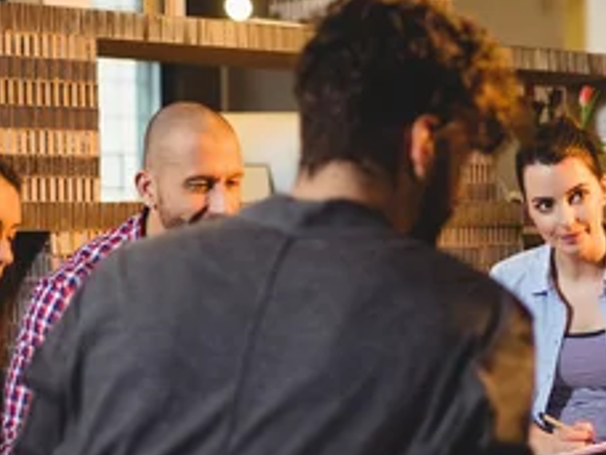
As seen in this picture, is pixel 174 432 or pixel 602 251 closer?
pixel 174 432

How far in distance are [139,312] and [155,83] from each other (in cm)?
986

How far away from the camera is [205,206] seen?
3.06 meters

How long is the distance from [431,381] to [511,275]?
2057 millimetres

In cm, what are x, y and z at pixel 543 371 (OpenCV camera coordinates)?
(50, 30, 313)

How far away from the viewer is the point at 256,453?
1.32 meters

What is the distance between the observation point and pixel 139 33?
3694 mm

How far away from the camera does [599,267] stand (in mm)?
3220

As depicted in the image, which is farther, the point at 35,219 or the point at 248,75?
the point at 248,75

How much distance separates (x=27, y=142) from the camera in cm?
346

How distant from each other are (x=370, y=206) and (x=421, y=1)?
218 mm

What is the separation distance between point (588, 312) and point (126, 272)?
1.92 m

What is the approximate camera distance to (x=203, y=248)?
1402 millimetres

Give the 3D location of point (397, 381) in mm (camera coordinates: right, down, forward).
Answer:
(81, 132, 1307)

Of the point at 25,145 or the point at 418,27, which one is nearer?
the point at 418,27

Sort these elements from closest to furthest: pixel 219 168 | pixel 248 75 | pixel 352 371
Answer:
pixel 352 371 → pixel 219 168 → pixel 248 75

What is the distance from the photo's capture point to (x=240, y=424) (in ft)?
4.35

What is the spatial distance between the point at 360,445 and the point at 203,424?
139mm

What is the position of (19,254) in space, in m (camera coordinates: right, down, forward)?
(-0.64, 0.06, 3.58)

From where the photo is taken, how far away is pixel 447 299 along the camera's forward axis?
133 cm

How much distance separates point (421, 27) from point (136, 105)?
9.76 m

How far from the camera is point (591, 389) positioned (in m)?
3.10

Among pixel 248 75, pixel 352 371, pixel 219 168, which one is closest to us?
pixel 352 371
